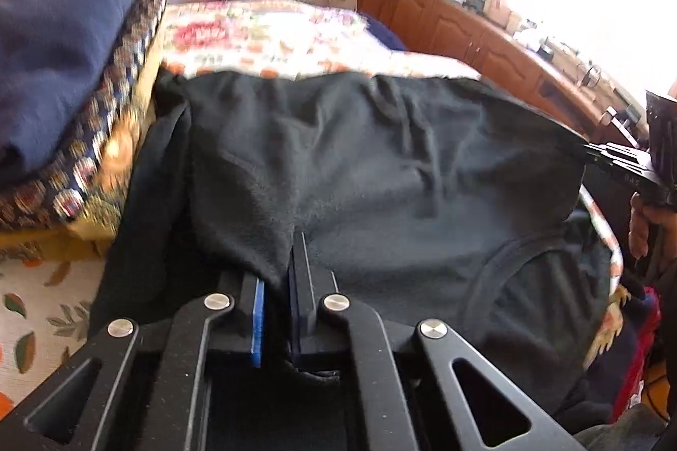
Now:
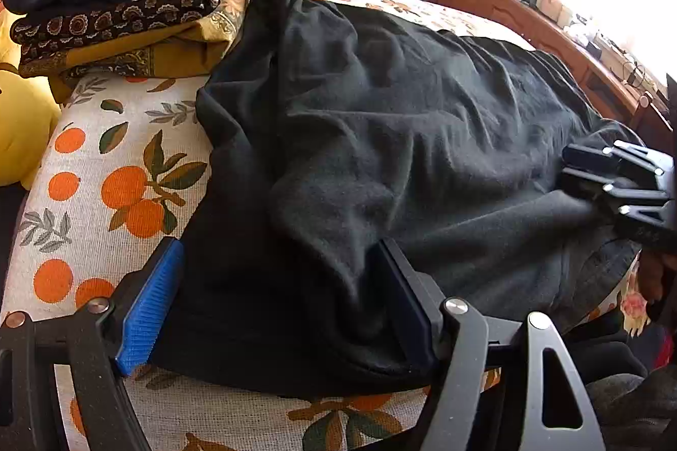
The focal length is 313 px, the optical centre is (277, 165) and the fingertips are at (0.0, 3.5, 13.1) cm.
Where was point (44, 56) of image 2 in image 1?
out of view
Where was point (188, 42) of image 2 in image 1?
[68, 237]
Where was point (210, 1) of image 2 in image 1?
[68, 214]
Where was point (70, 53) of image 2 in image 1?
out of view
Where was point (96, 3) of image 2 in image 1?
out of view
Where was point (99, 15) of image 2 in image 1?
out of view
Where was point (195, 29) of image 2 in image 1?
[68, 232]
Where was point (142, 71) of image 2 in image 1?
[35, 257]
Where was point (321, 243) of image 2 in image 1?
out of view
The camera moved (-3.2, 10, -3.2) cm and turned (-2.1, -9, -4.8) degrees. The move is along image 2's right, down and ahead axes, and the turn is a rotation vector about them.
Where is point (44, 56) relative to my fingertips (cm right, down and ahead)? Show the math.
Same point in image 1: out of view, so can't triangulate
Depth ≈ 16.7 cm
Right of the camera ≈ -16.6 cm
Down from the camera ≈ -7.8 cm
Offset = (right, down, depth) − fingertips = (-16.6, -7.8, 16.7) − (0.0, 3.5, 13.1) = (-16.6, -11.3, 3.6) cm
Between the fingers? no
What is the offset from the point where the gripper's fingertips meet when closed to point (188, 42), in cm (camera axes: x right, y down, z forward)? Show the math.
Same point in image 1: (68, 237)
Lens distortion: too large to triangulate
Depth ≈ 18.1 cm
Right of the camera ≈ -5.6 cm
Down from the camera ≈ -7.8 cm
Offset = (right, down, depth) − fingertips = (-5.6, -7.8, 18.1) − (0.0, 3.5, 13.1) = (-5.6, -11.3, 5.0) cm
Between the fingers? no
